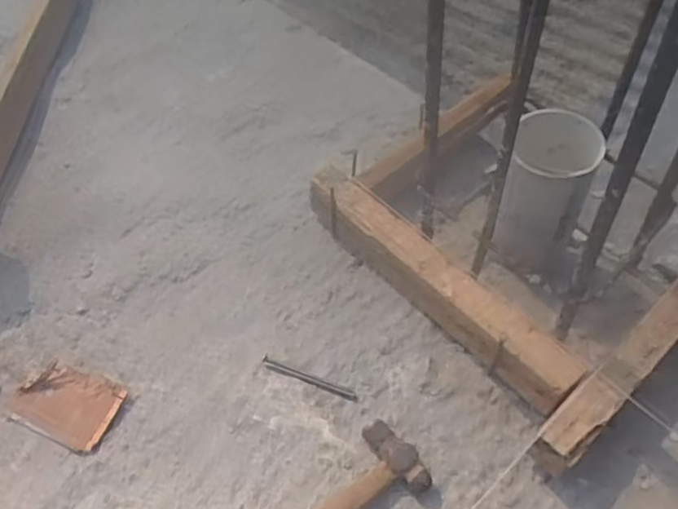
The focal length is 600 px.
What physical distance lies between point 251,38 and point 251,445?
63.3cm

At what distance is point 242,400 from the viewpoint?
646mm

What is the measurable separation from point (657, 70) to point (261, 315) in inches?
18.92

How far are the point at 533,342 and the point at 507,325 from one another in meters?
0.029

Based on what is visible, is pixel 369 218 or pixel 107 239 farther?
pixel 107 239

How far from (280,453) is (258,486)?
38 millimetres

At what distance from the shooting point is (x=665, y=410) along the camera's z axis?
23.93 inches

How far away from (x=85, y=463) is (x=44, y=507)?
2.09 inches

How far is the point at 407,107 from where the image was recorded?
861mm

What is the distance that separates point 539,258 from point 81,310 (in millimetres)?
540

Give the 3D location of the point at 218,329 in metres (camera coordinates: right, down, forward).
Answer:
(-0.138, 0.086, 0.695)

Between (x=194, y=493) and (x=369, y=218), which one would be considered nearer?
(x=194, y=493)

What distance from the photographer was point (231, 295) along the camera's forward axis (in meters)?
0.720

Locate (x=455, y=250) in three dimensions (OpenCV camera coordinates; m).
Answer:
(0.136, -0.004, 0.710)

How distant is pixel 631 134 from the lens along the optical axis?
15.29 inches

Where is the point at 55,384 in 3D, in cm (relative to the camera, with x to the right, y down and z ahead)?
(-31.8, 14.6, 67.8)

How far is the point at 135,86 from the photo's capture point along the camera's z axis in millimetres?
948

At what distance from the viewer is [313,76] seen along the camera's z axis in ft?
2.970

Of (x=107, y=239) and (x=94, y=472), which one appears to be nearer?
(x=94, y=472)

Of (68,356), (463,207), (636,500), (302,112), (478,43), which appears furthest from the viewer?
(478,43)

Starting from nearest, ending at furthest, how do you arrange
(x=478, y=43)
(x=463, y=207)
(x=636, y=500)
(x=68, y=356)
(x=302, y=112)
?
(x=636, y=500) < (x=68, y=356) < (x=463, y=207) < (x=302, y=112) < (x=478, y=43)

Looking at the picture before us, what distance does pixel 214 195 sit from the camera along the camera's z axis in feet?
2.648

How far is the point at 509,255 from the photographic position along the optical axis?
672mm
